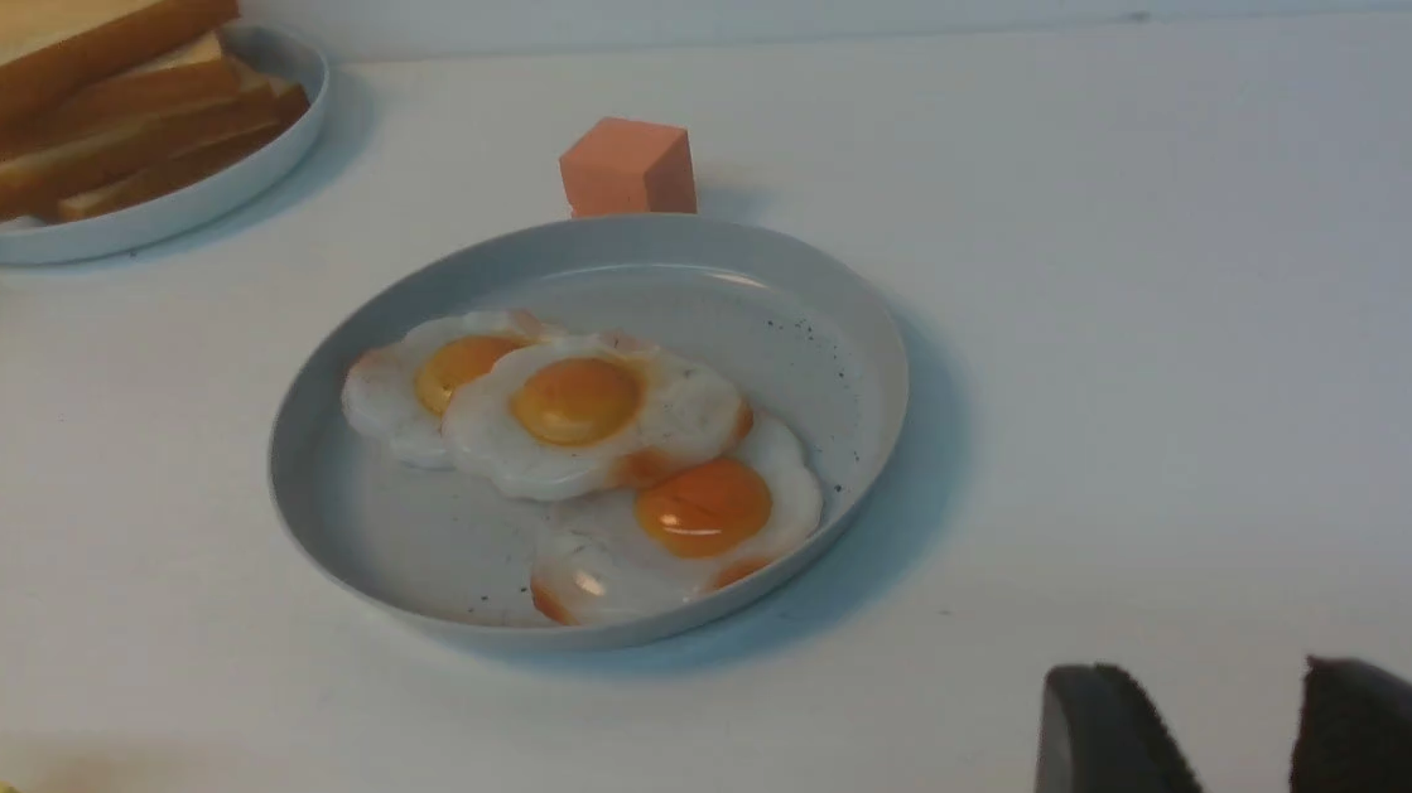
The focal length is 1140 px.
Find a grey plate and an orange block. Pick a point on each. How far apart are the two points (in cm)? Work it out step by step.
Grey plate: pixel (718, 288), depth ≈ 39.2 cm
Orange block: pixel (629, 165), depth ≈ 39.8 cm
Difference in the image plane ≈ 5.3 cm
Depth difference = 39.8 - 39.2 = 0.6 cm
Total distance = √(difference in the image plane² + depth difference²) = √(5.3² + 0.6²) = 5.3 cm
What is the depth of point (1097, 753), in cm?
9.4
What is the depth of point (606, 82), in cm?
53.0
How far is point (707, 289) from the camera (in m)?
0.39
